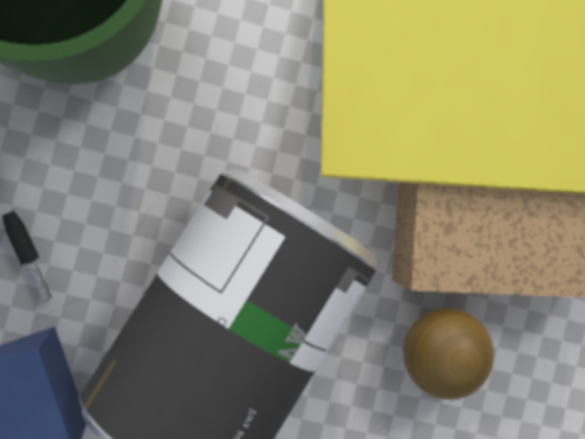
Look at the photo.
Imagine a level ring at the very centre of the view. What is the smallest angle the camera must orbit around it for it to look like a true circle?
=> 9°
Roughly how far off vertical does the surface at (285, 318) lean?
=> 76°
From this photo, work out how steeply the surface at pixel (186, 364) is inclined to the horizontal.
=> 21°
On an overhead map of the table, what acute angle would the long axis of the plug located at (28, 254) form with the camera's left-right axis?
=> 66°
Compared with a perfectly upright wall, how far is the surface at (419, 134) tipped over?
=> 75°
